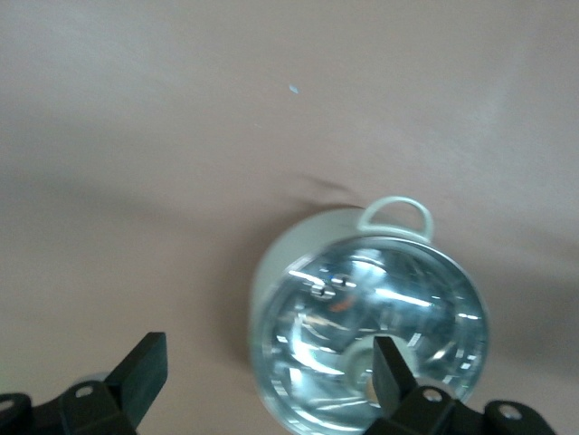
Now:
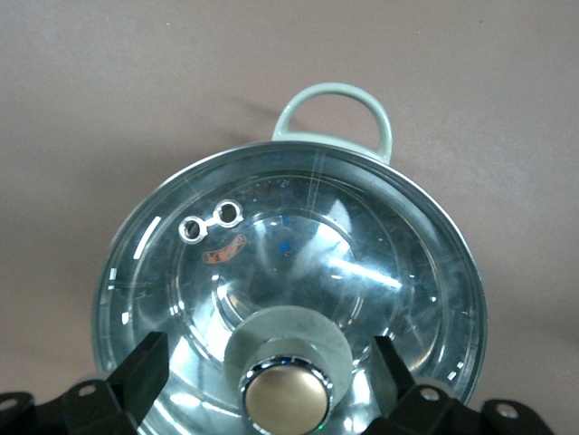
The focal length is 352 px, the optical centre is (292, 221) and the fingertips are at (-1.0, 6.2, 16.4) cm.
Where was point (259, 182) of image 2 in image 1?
[349, 254]
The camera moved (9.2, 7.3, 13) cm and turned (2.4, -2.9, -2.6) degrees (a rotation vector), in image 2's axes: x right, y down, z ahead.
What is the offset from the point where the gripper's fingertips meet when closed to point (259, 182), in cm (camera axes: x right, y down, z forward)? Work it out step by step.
In image 1: (349, 254)
Lens distortion: small
Without the rotation = (349, 254) rotated by (-2.4, 2.9, 2.6) degrees = (366, 272)
Disparity in x = 366 - 259 = 107 px
Pixels from centre = 366 - 292 = 74 px
Depth = (focal length * move right - pixels from centre * move ahead) / disparity = (352 * 9.2 - 74 * 13) / 107 = (3238.4 - 962) / 107 = 2276.4 / 107 = 21.3 cm
Right of the camera = (x - centre x) * depth / focal length = (259 - 292) * 21.3 / 352 = -2.0 cm
Down from the camera = (y - centre y) * depth / focal length = (182 - 221) * 21.3 / 352 = -2.4 cm
From the fingertips = (right, down, depth) - fingertips = (-2.0, -2.4, 21.3) - (-1.0, 6.2, 16.4) = (-1.0, -8.6, 4.9) cm
Between the fingers? no
